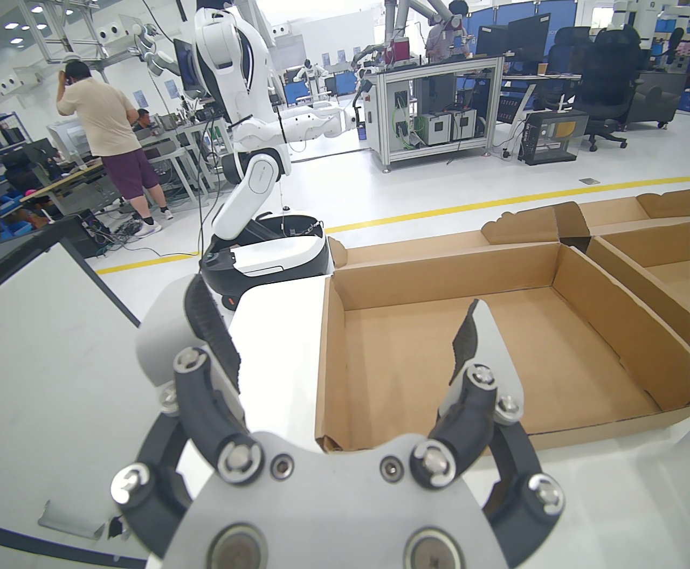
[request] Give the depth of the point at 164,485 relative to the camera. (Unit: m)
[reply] 0.06 m
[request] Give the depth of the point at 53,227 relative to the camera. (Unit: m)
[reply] 2.29 m
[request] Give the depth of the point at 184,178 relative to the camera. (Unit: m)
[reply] 3.01 m
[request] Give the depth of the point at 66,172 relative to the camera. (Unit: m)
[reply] 2.82 m
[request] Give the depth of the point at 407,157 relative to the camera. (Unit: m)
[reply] 2.80 m
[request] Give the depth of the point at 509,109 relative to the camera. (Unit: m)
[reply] 2.58 m
